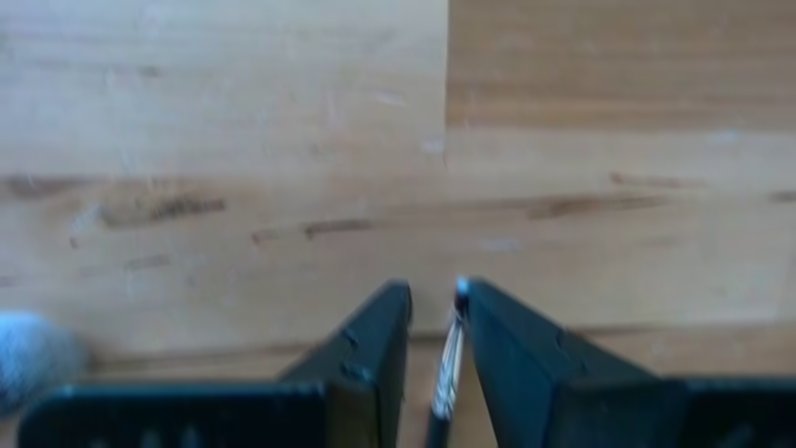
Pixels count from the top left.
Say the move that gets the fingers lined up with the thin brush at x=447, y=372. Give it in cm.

Just 0 centimetres to the right and 2 centimetres down.

